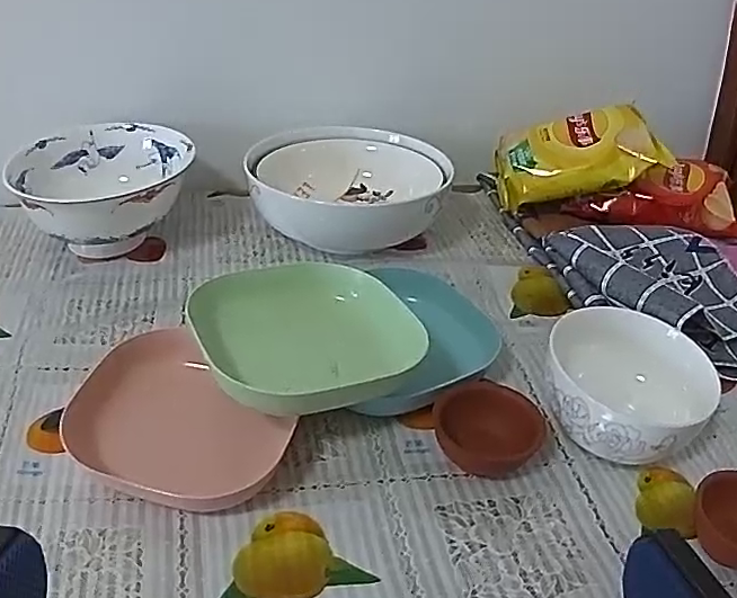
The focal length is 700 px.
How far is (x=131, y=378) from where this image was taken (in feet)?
1.478

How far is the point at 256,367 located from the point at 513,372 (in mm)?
191

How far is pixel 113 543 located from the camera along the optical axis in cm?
35.1

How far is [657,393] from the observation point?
1.492ft

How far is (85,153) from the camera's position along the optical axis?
653 millimetres

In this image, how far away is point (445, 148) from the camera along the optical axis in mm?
778

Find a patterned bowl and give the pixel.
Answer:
(98,179)

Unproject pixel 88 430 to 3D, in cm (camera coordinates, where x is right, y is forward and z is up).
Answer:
(-17.5, 40.5, -8.2)

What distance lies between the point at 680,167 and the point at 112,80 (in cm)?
61.4

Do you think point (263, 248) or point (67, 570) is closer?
point (67, 570)

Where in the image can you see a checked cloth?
(699,292)

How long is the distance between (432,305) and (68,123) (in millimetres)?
428

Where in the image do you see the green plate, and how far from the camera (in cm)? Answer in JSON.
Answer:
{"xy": [310, 337], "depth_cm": 46.5}

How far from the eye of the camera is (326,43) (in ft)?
2.263

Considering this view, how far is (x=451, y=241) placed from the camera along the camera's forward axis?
66.4 centimetres

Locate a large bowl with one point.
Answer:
[349,202]

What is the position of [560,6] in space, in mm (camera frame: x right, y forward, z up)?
(219, 719, 333)

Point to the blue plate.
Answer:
[445,331]

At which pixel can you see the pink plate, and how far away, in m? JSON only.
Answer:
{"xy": [169, 438], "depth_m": 0.416}

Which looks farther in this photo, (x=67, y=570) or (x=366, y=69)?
(x=366, y=69)

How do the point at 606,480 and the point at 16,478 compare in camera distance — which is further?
the point at 606,480

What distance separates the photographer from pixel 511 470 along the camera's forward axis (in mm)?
404

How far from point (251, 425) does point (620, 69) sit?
0.628 meters
